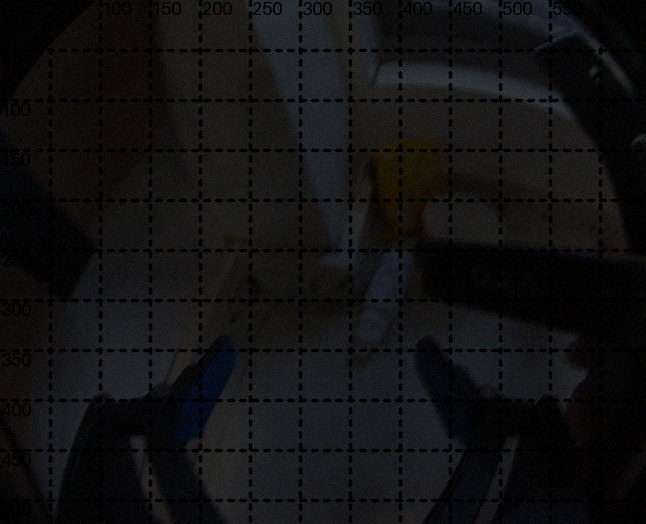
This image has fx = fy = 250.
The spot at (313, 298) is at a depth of 149 millimeters.
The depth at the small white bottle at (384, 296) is 125 millimeters.
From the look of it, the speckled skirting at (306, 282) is 141 millimeters from the camera.
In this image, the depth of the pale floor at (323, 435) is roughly 113 millimeters.
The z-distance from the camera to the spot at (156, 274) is 132 millimeters.
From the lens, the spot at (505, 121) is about 110 millimeters away.
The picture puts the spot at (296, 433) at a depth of 116 millimeters.
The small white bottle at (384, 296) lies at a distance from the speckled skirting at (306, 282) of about 44 millimeters.
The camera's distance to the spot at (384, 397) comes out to 117 millimeters.
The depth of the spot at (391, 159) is 134 millimeters.
